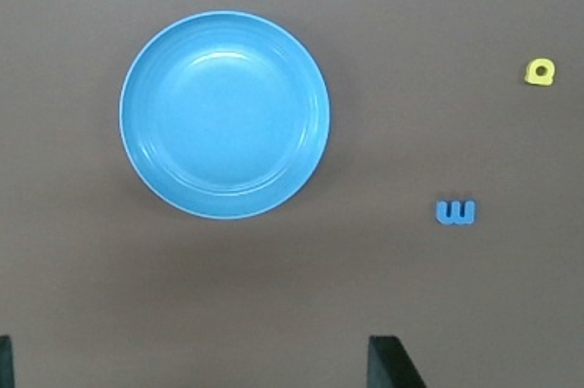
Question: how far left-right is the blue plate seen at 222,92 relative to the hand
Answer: 3 millimetres right

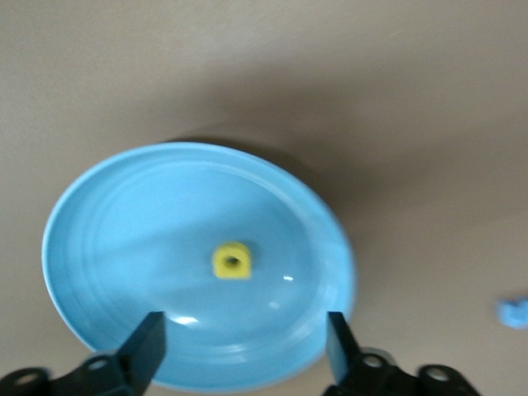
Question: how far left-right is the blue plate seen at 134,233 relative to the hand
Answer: 77 millimetres left

